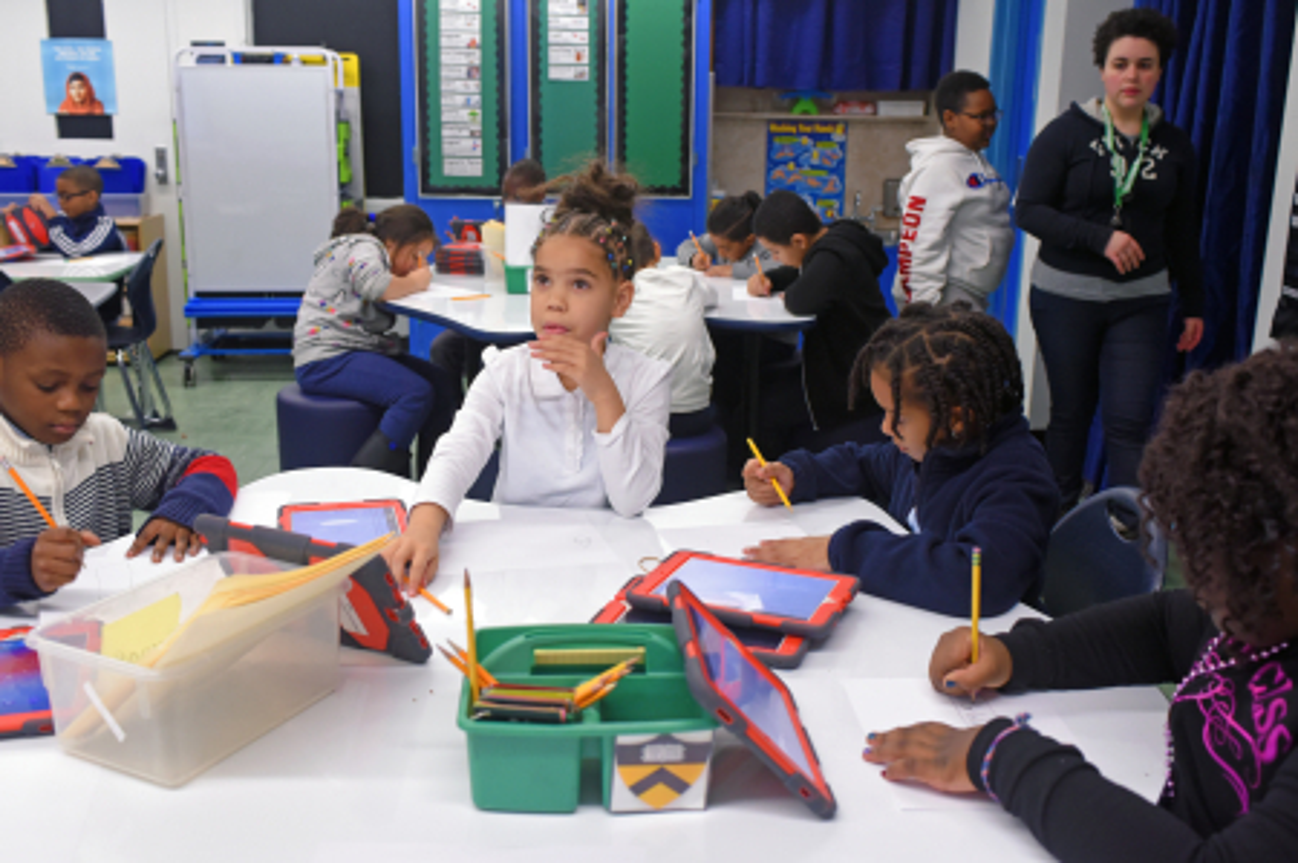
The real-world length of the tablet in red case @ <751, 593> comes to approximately 27 cm.
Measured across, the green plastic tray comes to 23 cm.
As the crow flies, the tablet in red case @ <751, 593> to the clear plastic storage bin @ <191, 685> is 70 cm.
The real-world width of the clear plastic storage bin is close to 20 cm.
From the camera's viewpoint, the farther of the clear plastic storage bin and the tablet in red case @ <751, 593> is the tablet in red case.
